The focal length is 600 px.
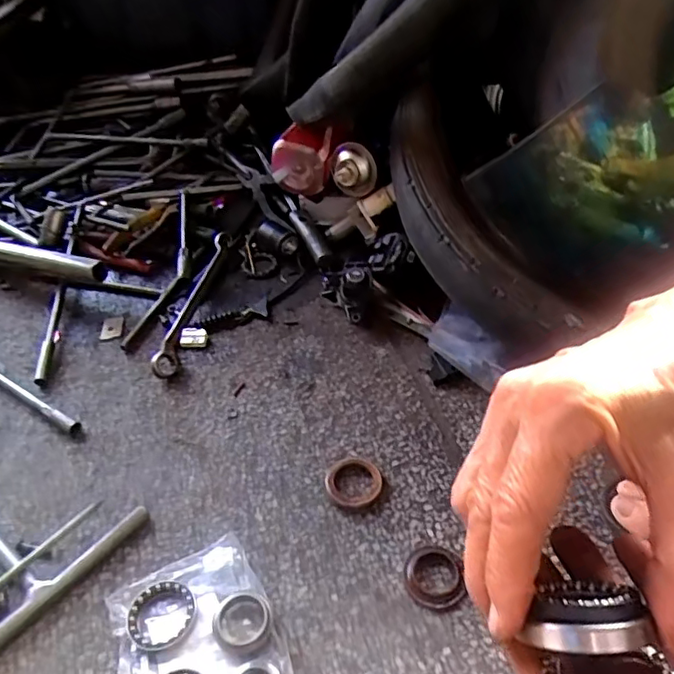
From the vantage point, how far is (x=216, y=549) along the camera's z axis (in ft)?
1.475

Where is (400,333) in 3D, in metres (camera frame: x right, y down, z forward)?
(0.066, -0.004, 0.623)

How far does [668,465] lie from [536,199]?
313 mm

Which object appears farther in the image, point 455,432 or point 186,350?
point 186,350

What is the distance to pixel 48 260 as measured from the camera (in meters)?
0.648

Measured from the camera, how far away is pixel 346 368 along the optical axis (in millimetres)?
586

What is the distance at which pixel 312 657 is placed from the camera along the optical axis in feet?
1.301

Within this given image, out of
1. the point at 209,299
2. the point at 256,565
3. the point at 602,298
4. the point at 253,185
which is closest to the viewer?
the point at 256,565

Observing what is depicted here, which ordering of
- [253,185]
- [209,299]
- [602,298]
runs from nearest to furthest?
[602,298], [209,299], [253,185]

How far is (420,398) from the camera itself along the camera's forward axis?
55.5 cm

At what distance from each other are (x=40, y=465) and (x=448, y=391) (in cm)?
36.7

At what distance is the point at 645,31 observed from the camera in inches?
17.57

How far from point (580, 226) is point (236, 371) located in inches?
13.27

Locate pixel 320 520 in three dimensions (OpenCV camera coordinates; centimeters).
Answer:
(-1.3, 14.4, 46.9)

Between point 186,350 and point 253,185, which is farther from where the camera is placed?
point 253,185

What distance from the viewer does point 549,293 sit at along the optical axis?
19.92 inches

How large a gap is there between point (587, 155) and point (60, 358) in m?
0.527

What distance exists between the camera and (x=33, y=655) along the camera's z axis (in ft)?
1.314

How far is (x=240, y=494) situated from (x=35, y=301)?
0.362 m

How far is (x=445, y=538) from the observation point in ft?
1.491

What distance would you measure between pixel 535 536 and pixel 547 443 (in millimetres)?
31

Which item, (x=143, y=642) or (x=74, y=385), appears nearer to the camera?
(x=143, y=642)

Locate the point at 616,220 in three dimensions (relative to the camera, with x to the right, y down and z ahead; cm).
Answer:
(22.7, -9.5, 48.7)
